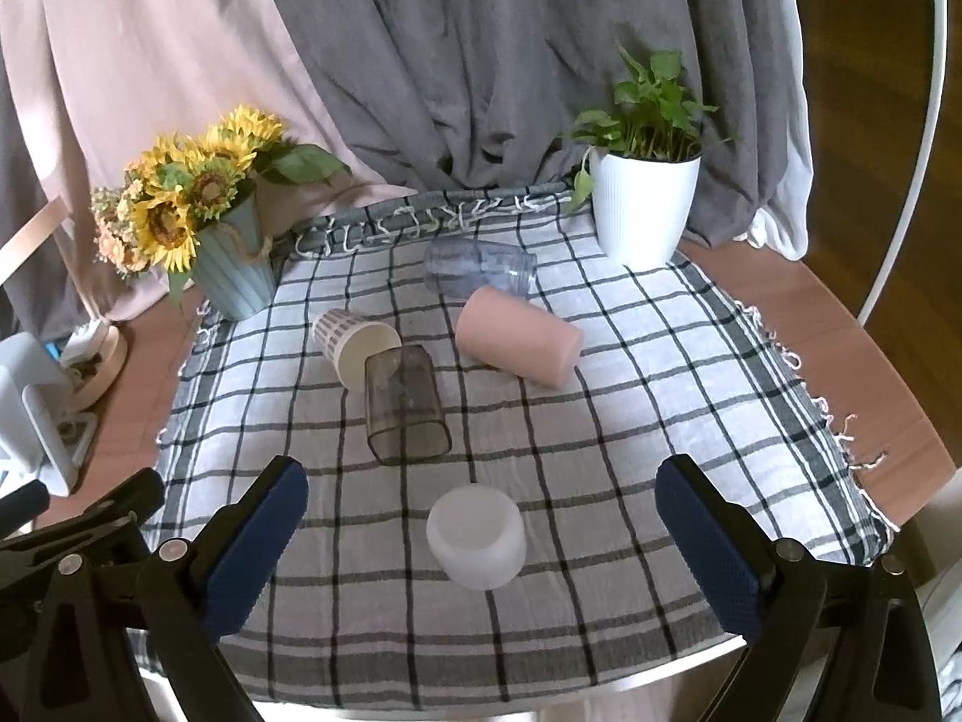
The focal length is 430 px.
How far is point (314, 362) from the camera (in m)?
0.472
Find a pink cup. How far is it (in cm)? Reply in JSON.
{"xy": [502, 330], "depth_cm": 39.1}
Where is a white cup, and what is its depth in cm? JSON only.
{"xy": [475, 528], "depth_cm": 25.5}
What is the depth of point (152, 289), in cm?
63.1
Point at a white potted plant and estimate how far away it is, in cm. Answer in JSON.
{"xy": [641, 161], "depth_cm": 41.6}
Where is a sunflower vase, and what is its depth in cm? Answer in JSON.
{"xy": [232, 270], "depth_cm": 49.2}
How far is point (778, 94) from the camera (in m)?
0.392
